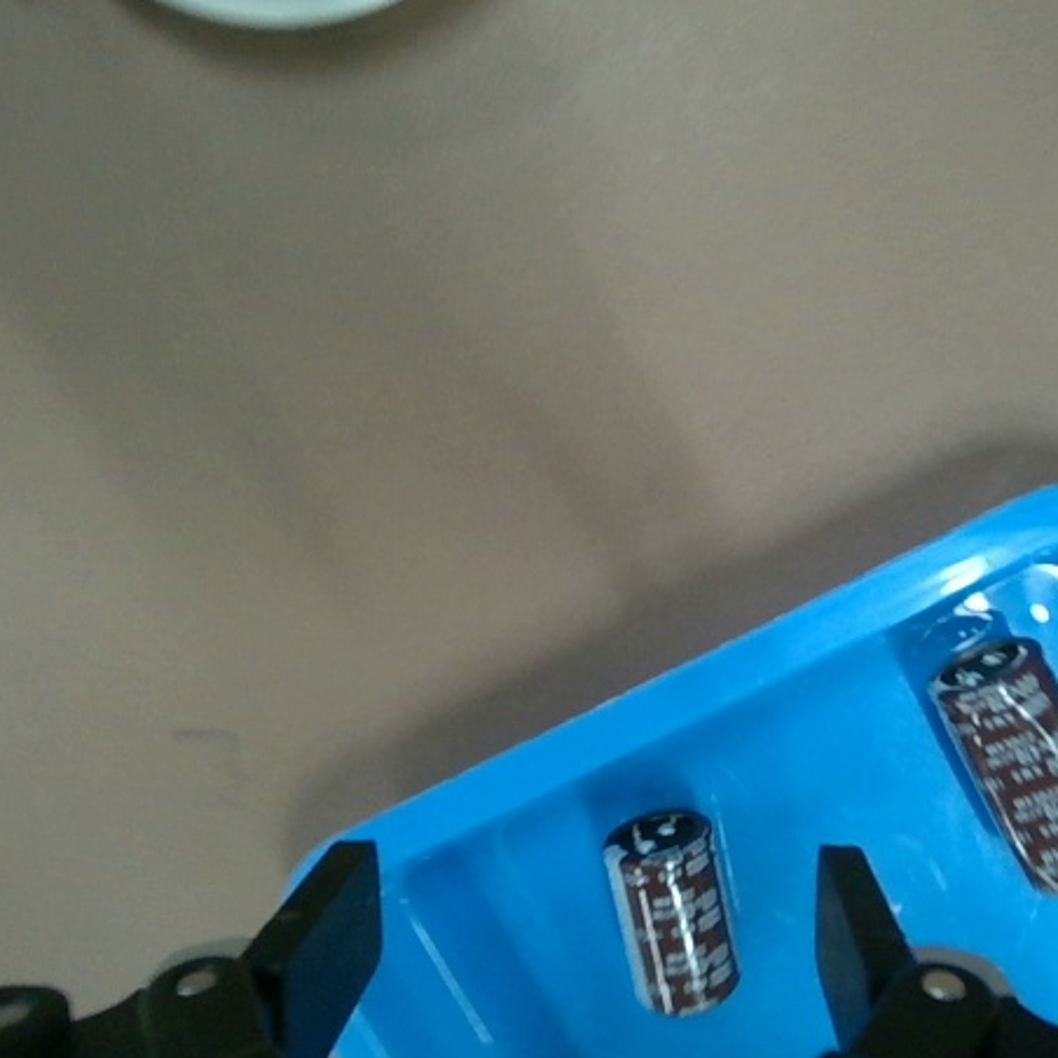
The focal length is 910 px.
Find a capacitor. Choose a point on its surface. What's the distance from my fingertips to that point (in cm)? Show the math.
Where the fingertips would meet: pixel (596, 907), depth ≈ 16.4 cm
Capacitor: pixel (670, 914), depth ≈ 23.5 cm
Ahead = object depth - fingertip depth = 23.5 - 16.4 = 7.1 cm
Right of the fingertips ≈ 1.5 cm
Down from the fingertips ≈ 2.8 cm
Distance = √(ahead² + right² + down²) = √(7.1² + 1.5² + 2.8²) = 7.8 cm
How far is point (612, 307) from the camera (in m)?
0.238
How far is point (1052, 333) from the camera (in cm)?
23.1
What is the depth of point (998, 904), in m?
0.258
